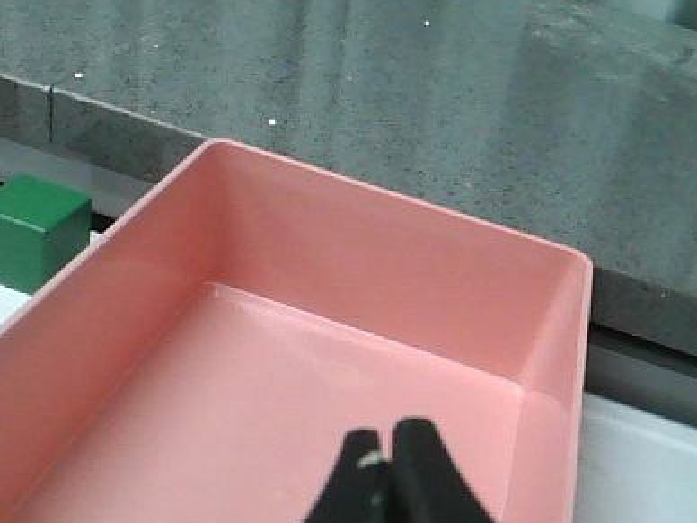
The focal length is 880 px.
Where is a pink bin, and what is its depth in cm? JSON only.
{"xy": [87, 495], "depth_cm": 41.1}
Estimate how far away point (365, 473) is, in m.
0.098
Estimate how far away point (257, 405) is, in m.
0.484
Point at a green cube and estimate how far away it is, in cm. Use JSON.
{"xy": [31, 225], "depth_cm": 50.2}
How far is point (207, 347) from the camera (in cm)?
51.4
